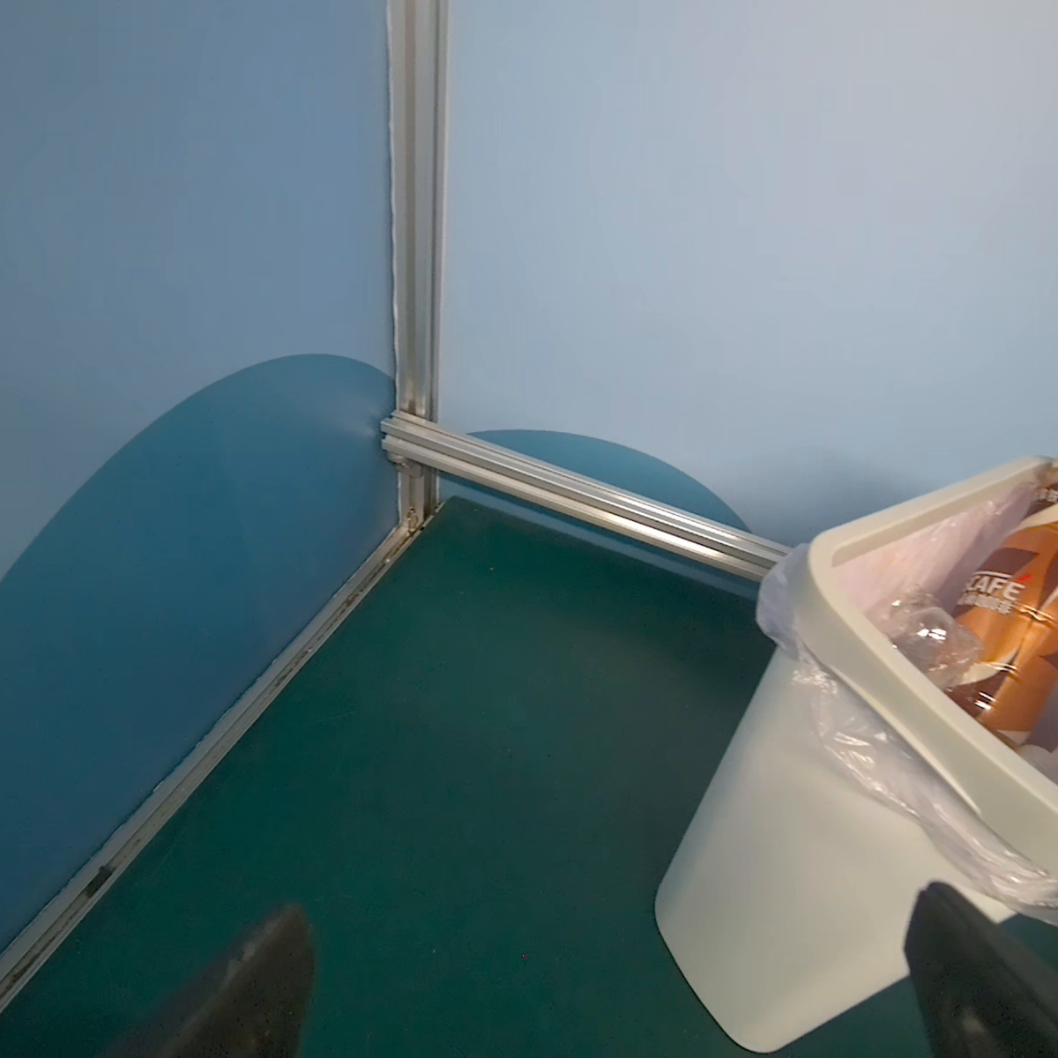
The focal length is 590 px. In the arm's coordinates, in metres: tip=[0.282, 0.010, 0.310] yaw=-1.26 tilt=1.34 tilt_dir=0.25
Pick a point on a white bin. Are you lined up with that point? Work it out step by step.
White bin: at (772, 871)
Where the gripper would land if it went straight down: below the picture
Offset right in the picture ≈ 0.118 m
Offset up in the picture ≈ 0.084 m
Picture right, in the arm's axes = (cos(yaw), sin(yaw)) = (cos(-1.26), sin(-1.26)) = (0.306, -0.952)
Picture up, in the arm's axes = (-sin(yaw), cos(yaw)) = (0.952, 0.306)
Move = offset right × picture right + offset up × picture up = 0.118 × (0.306, -0.952) + 0.084 × (0.952, 0.306) = (0.116, -0.087) m
Target = tip + move = (0.282, 0.010) + (0.116, -0.087) = (0.398, -0.077) m
Distance to move = √(0.116² + (-0.087)²) = 0.145 m
Lined up (within 0.02 m)? 0.145 ≥ 0.02, so no
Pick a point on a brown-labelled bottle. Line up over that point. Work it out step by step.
Brown-labelled bottle: at (1019, 605)
Where the gripper would land if it went straight down: below the picture
Offset right in the picture ≈ 0.235 m
Offset up in the picture ≈ 0.177 m
Picture right, in the arm's axes = (cos(yaw), sin(yaw)) = (cos(-1.26), sin(-1.26)) = (0.306, -0.952)
Picture up, in the arm's axes = (-sin(yaw), cos(yaw)) = (0.952, 0.306)
Move = offset right × picture right + offset up × picture up = 0.235 × (0.306, -0.952) + 0.177 × (0.952, 0.306) = (0.240, -0.170) m
Target = tip + move = (0.282, 0.010) + (0.240, -0.170) = (0.522, -0.160) m
Distance to move = √(0.240² + (-0.170)²) = 0.294 m
Lined up before the move (within 0.02 m)? 0.294 ≥ 0.02, so no
